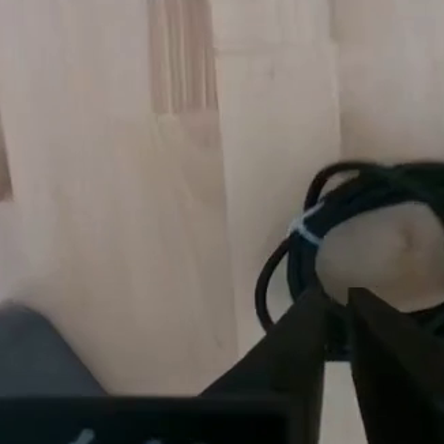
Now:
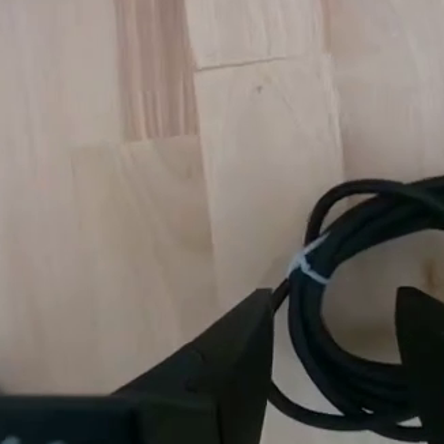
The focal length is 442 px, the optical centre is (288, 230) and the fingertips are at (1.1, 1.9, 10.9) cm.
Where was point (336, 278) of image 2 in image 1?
[328, 238]
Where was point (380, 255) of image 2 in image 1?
[368, 220]
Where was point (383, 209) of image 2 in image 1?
[369, 187]
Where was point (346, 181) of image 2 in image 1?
[340, 160]
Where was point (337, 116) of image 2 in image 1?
[337, 99]
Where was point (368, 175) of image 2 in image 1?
[361, 151]
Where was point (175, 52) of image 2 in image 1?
[198, 36]
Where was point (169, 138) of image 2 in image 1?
[192, 112]
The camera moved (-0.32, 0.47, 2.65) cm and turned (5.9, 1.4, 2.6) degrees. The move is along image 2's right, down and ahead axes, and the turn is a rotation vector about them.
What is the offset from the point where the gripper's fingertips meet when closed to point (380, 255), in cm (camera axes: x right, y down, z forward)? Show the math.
In image 1: (368, 220)
Lens distortion: small
Without the rotation = (368, 220) rotated by (-5.9, -1.4, -2.6) degrees = (358, 262)
Disparity in x = 358 − 380 = -22 px
Pixels from centre = 358 − 288 = 70 px
Depth = (focal length × move right − pixels from centre × move ahead) / disparity = (442 × (-0.32) − 70 × 2.65) / (-22) = (-141.44 − 185.5) / (-22) = -326.94 / (-22) = 14.9 cm
Right of the camera = (x − centre x) × depth / focal length = (380 − 288) × 14.9 / 442 = 3.1 cm
Down from the camera = (y − centre y) × depth / focal length = (255 − 230) × 14.9 / 442 = 0.8 cm
Offset = (right, down, depth) − fingertips = (3.1, 0.8, 14.9) − (1.1, 1.9, 10.9) = (2.0, -1.1, 4.0) cm
Between the fingers? no
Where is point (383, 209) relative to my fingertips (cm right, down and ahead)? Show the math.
In image 1: (369, 187)
Lens distortion: small
Without the rotation = (369, 187) rotated by (-5.9, -1.4, -2.6) degrees = (357, 229)
Disparity in x = 357 − 383 = -26 px
Pixels from centre = 357 − 288 = 69 px
Depth = (focal length × move right − pixels from centre × move ahead) / disparity = (442 × (-0.32) − 69 × 2.65) / (-26) = (-141.44 − 182.85) / (-26) = -324.29 / (-26) = 12.5 cm
Right of the camera = (x − centre x) × depth / focal length = (383 − 288) × 12.5 / 442 = 2.7 cm
Down from the camera = (y − centre y) × depth / focal length = (209 − 230) × 12.5 / 442 = -0.6 cm
Offset = (right, down, depth) − fingertips = (2.7, -0.6, 12.5) − (1.1, 1.9, 10.9) = (1.6, -2.5, 1.6) cm
Between the fingers? no
